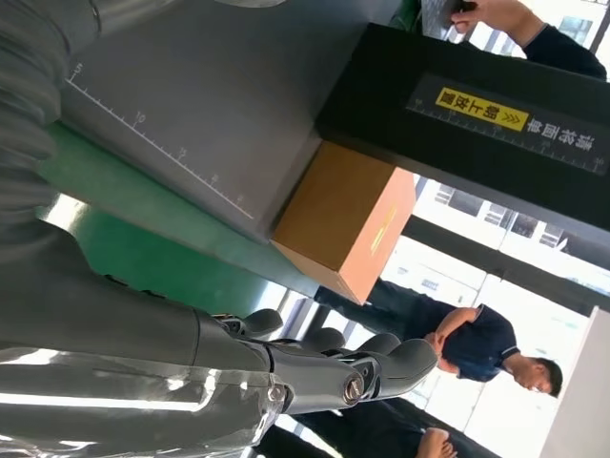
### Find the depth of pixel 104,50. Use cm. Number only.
23.8

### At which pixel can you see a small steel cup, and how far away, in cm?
Not in frame

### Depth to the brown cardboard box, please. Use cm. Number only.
49.3

